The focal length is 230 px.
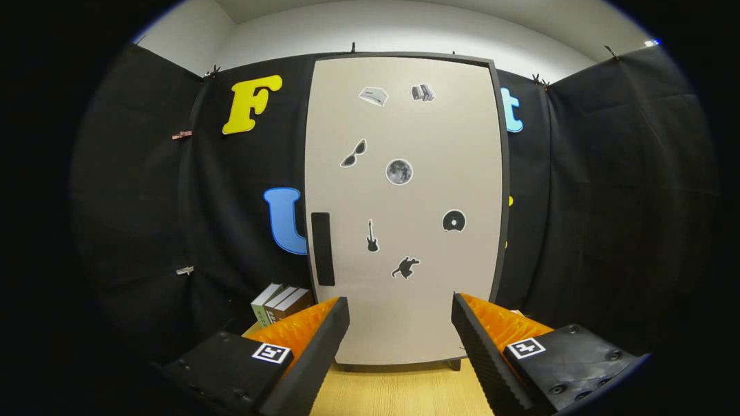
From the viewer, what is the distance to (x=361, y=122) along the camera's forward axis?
36.0cm

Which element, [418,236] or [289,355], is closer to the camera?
[289,355]

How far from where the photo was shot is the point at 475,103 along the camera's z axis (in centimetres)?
33.0

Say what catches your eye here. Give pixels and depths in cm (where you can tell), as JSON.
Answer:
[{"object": "wooden table", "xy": [392, 401]}, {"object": "dark vertical handle", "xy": [323, 249], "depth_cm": 38.3}, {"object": "tall beige cabinet", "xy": [403, 208], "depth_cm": 36.8}]

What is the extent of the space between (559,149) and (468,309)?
99.7cm

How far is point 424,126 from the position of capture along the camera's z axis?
0.349 meters

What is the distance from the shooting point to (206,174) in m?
0.825

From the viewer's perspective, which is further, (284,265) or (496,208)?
(284,265)

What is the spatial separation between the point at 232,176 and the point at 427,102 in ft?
2.832

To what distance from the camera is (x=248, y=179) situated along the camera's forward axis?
0.847m

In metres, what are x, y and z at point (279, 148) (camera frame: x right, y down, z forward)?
(-0.369, -0.268, 0.832)

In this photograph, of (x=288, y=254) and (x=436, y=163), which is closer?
(x=436, y=163)

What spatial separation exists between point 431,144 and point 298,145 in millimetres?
636

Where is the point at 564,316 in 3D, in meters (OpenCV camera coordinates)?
(0.841, 0.580, 0.605)

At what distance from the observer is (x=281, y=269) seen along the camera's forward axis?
0.886 metres

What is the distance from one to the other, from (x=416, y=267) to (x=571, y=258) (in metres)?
0.807

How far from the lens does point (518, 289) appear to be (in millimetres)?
849

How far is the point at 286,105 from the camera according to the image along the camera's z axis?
809 millimetres
